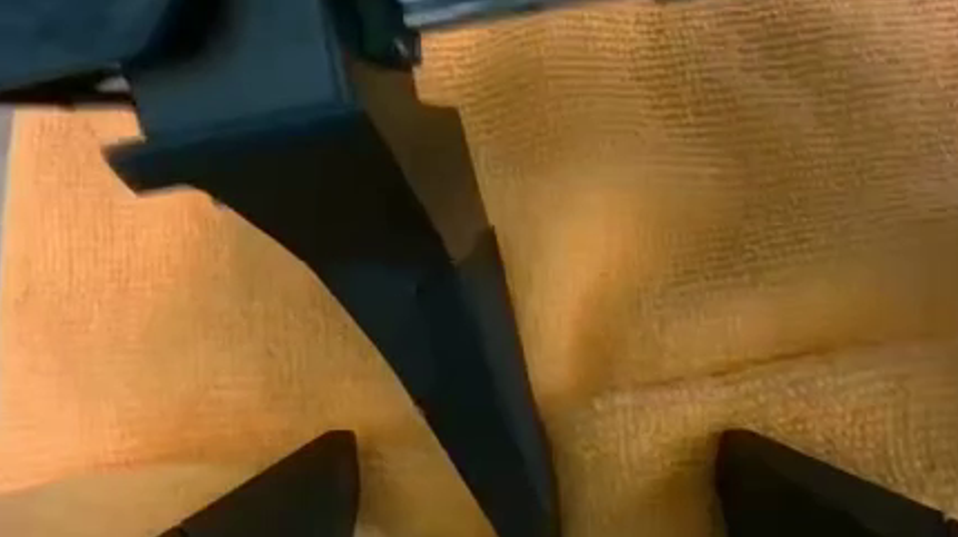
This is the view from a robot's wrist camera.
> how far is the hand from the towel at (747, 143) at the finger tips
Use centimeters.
5.9 centimeters
